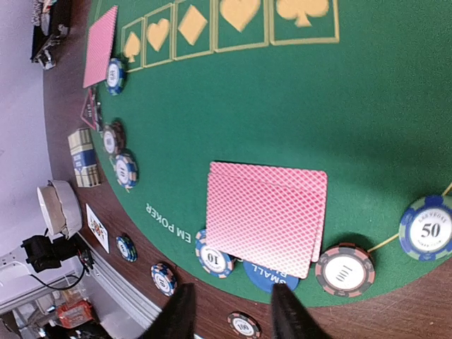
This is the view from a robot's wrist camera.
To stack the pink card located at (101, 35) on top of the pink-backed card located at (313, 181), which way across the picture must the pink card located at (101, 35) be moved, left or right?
right
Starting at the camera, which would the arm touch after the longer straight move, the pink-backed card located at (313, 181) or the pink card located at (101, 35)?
the pink card
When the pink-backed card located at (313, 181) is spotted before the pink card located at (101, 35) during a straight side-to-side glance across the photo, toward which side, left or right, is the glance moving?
left
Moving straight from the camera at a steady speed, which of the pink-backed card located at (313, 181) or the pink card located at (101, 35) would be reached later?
the pink card
